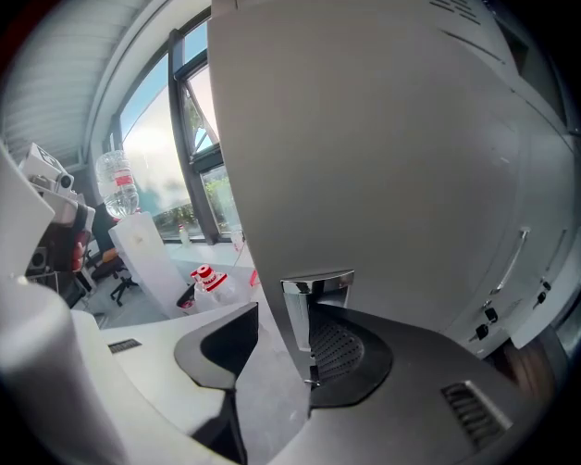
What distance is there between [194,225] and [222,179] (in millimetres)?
562

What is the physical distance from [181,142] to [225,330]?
1.303 metres

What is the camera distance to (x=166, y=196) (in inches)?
43.35

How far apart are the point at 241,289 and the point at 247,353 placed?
627 millimetres

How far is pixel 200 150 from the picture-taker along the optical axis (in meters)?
0.863

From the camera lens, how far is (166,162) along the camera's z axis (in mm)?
937

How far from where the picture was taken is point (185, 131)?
77.6 centimetres

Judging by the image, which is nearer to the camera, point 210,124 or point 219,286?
point 219,286

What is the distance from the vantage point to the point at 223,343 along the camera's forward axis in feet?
0.189

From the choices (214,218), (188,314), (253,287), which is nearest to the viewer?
(253,287)

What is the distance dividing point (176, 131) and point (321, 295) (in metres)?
1.356

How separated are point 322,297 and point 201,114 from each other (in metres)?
1.380

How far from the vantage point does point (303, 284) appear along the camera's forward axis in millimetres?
90

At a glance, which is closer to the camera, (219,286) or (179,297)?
(219,286)

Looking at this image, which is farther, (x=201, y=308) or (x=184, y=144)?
(x=184, y=144)

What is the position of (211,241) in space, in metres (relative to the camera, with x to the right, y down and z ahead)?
(-0.655, 0.072, 1.062)

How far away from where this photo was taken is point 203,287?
0.537 metres

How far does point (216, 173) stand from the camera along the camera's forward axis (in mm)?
952

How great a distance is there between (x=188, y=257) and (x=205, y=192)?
0.550 metres

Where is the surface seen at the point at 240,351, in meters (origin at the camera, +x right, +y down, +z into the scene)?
(-0.031, 0.074, 0.068)

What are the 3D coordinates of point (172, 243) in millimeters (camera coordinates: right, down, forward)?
(-1284, 114, 1248)

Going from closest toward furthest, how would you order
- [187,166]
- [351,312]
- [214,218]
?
1. [351,312]
2. [187,166]
3. [214,218]

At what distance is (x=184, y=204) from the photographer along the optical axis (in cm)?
108.7
